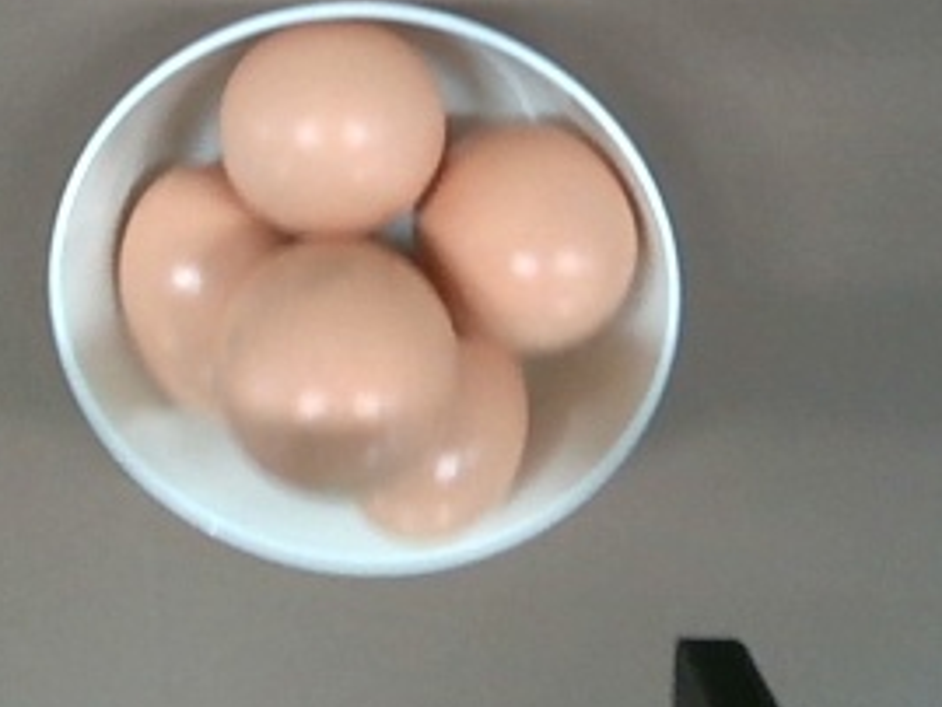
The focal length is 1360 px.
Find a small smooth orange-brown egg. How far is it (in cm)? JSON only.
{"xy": [527, 229], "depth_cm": 24.6}
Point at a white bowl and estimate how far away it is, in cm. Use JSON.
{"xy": [597, 393], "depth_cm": 27.1}
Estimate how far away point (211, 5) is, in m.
0.283
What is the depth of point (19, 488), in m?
0.330
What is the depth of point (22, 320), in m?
0.313
